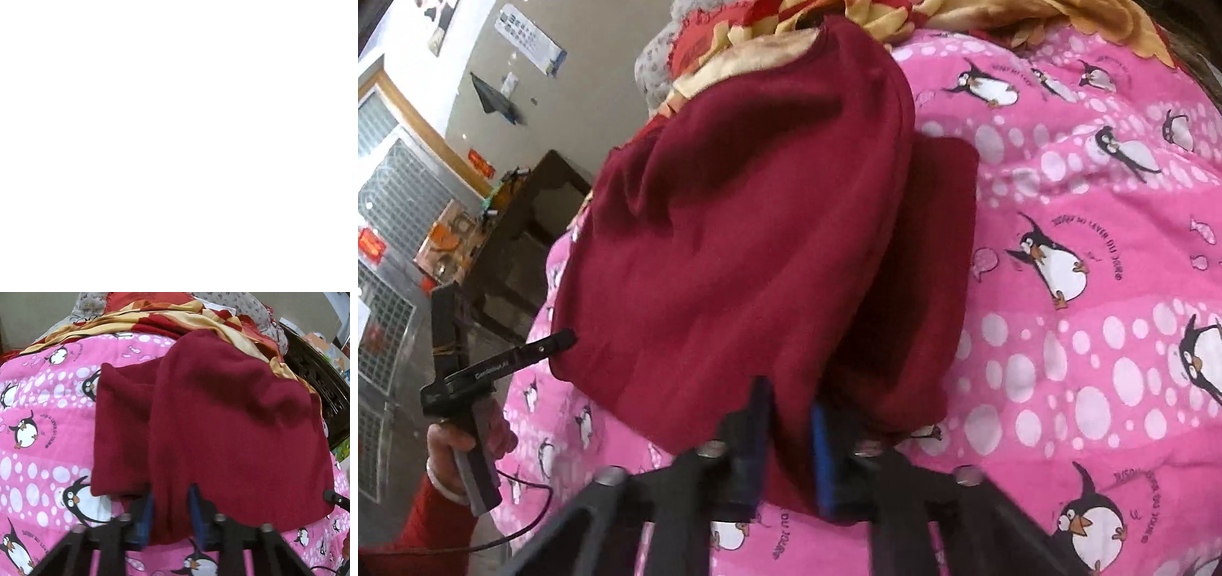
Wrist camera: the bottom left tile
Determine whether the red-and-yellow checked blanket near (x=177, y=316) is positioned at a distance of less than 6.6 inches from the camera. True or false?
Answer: False
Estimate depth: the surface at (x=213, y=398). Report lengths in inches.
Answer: It's 6.2 inches away.
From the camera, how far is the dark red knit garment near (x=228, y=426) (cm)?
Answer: The depth is 15.8 centimeters.
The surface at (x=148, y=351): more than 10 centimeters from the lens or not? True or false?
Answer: True
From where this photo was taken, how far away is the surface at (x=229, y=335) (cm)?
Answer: 25.2 centimeters from the camera.
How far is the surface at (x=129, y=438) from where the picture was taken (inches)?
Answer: About 5.4 inches.
